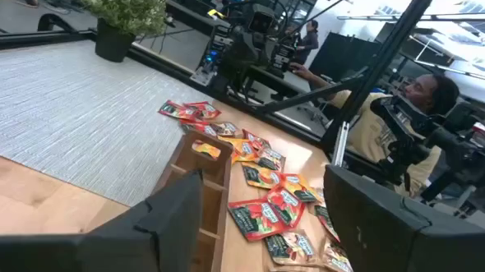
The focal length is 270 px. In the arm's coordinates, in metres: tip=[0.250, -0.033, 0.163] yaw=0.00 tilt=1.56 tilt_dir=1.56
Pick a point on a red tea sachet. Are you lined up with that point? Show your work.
Red tea sachet: pixel (260, 223)
Spot straight below the gripper: below the image
Gap right in the image ≈ 0.105 m
Gap up in the image ≈ 0.191 m
Image right, in the arm's axes = (cos(yaw), sin(yaw)) = (cos(0.00), sin(0.00)) = (1.000, 0.000)
Image up, in the arm's axes = (-sin(yaw), cos(yaw)) = (0.000, 1.000)
Move = gap right × image right + gap up × image up = 0.105 × (1.000, 0.000) + 0.191 × (0.000, 1.000) = (0.105, 0.191) m
Goal = tip + move = (0.250, -0.033) + (0.105, 0.191) = (0.355, 0.158) m
Distance to move = √(0.105² + 0.191²) = 0.218 m
Lined up (within 0.02 m)? 0.218 ≥ 0.02, so no
